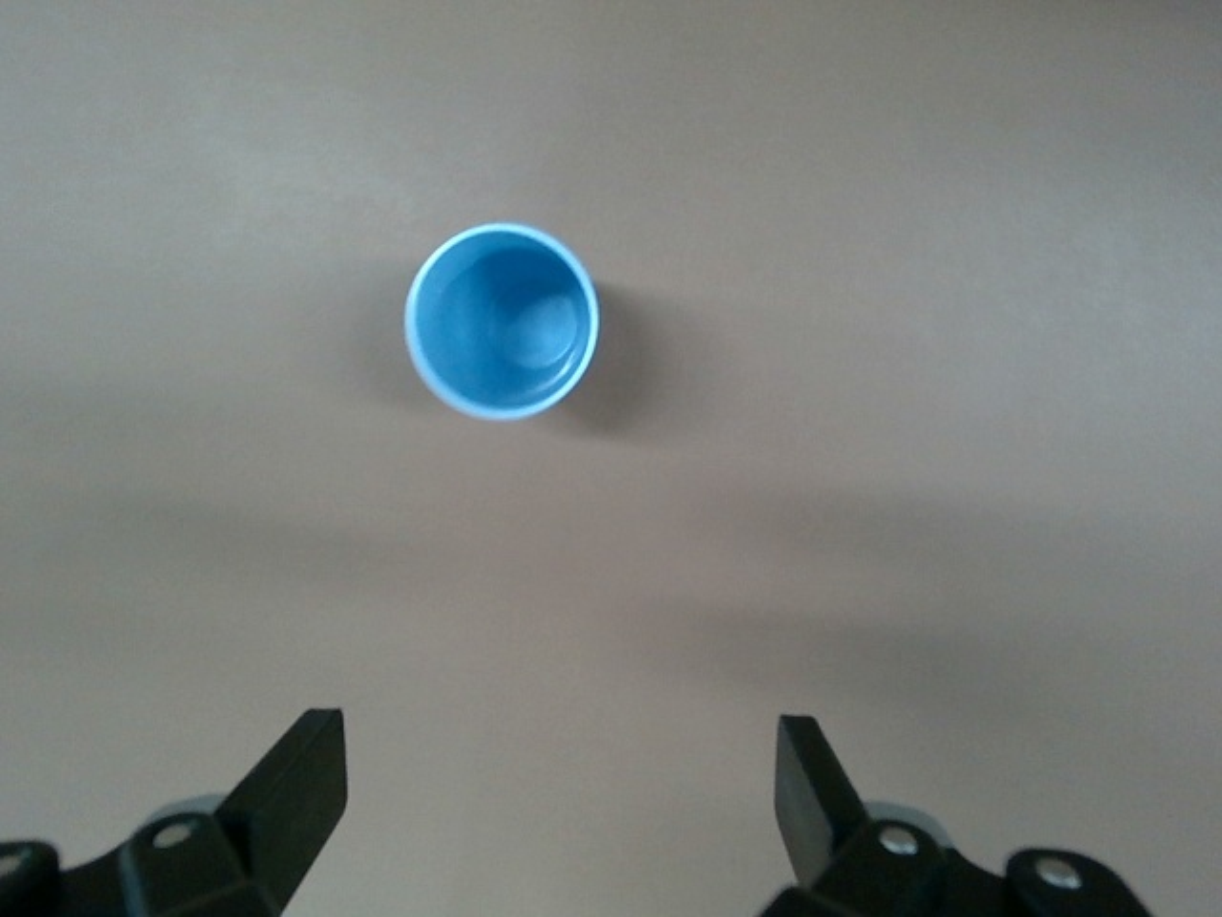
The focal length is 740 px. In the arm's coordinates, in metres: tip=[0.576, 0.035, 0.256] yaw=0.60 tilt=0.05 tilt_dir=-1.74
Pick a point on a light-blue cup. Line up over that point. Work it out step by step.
Light-blue cup: at (503, 304)
Where the gripper would land: (607, 498)
Gap right in the picture ≈ -0.055 m
Gap up in the picture ≈ 0.108 m
Picture right, in the arm's axes = (cos(yaw), sin(yaw)) = (cos(0.60), sin(0.60)) = (0.825, 0.565)
Picture up, in the arm's axes = (-sin(yaw), cos(yaw)) = (-0.565, 0.825)
Move = gap right * picture right + gap up * picture up = -0.055 * (0.825, 0.565) + 0.108 * (-0.565, 0.825) = (-0.106, 0.058) m
Goal = tip + move = (0.576, 0.035) + (-0.106, 0.058) = (0.470, 0.093) m
Distance to move = sqrt((-0.106)^2 + 0.058^2) = 0.121 m
Lined up before moving (within 0.02 m)? 0.121 >= 0.02, so no
